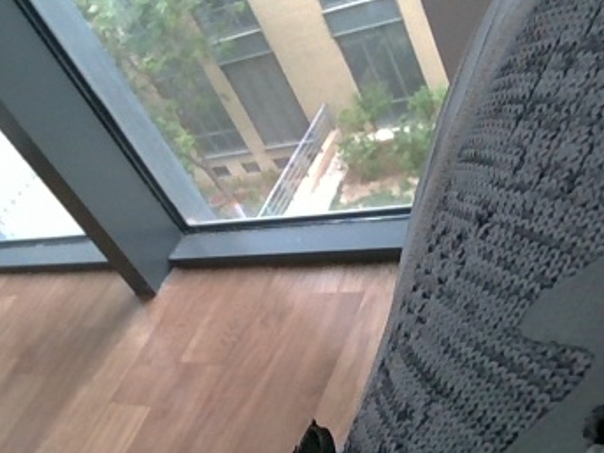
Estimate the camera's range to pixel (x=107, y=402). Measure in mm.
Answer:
1314
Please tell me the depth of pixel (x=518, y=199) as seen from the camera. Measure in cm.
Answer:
8.0
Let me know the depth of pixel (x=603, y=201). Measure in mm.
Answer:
71
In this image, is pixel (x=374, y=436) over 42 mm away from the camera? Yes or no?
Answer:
yes
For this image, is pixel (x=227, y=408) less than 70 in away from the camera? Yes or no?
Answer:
yes
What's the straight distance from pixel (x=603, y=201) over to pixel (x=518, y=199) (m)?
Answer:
0.011
